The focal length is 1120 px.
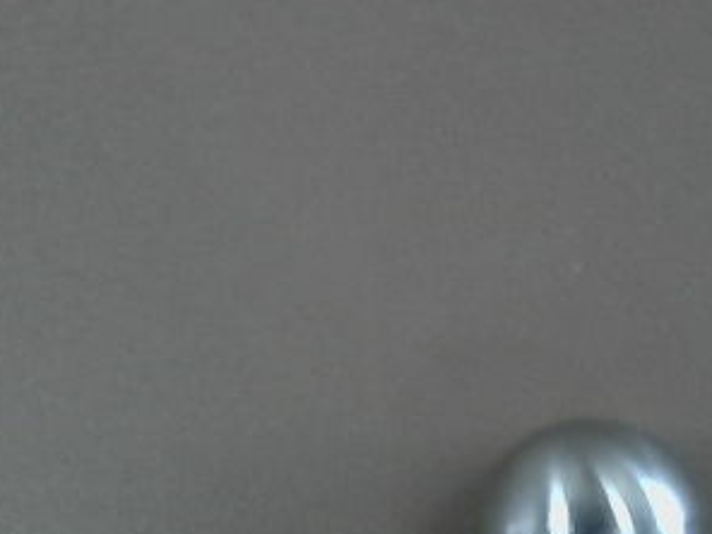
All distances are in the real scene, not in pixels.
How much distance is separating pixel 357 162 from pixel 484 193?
0.048ft

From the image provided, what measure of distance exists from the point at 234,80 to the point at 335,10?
1.4cm

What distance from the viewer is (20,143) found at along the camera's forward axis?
0.133m

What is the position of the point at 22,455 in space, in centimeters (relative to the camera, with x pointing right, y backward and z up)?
(-4.0, -13.9, -2.3)

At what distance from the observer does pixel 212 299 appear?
0.133 meters

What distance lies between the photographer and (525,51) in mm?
123

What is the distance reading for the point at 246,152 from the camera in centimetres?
12.9

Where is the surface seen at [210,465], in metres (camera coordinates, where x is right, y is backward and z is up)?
(-0.017, -0.136, -0.024)

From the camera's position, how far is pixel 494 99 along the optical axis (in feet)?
0.408

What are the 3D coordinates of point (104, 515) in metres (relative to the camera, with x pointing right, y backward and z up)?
(-0.031, -0.139, -0.031)

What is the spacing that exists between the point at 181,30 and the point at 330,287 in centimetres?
3.3

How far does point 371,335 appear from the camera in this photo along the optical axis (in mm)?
131

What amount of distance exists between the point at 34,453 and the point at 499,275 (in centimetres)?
6.0

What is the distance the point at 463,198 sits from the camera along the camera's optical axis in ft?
0.415

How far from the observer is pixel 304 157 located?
12.8cm

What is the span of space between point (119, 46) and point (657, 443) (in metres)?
0.076

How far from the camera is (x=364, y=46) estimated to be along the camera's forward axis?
12.5cm

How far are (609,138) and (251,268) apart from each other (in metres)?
0.043
